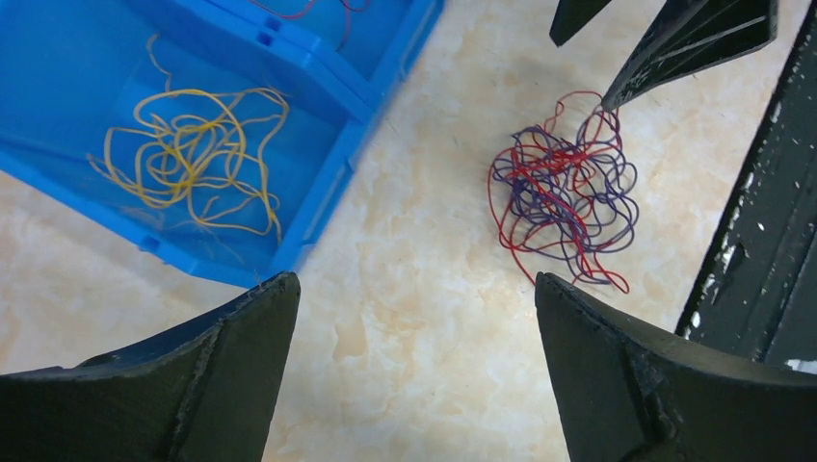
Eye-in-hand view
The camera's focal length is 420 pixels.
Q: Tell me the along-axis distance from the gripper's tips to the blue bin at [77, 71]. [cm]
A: 20.9 cm
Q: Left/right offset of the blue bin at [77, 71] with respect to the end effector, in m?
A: 0.255 m to the left
